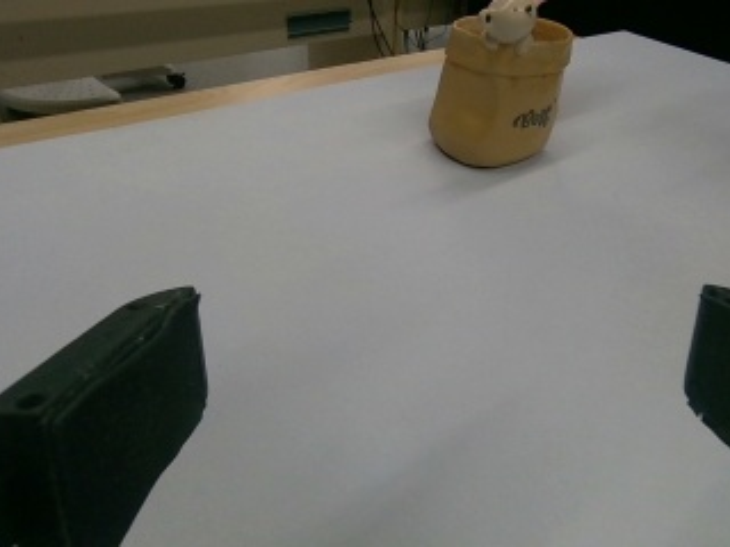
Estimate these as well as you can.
Operator: Give me the range from the camera to pixel 635,322. Roughly is fine.
Robot: 216 millimeters
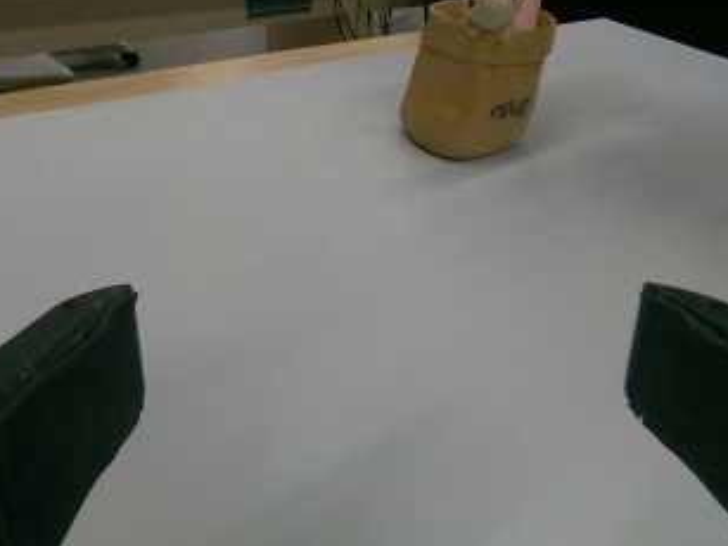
Operator: Give me the range from the camera to pixel 496,428. Roughly is fine.
Robot: 183 millimeters
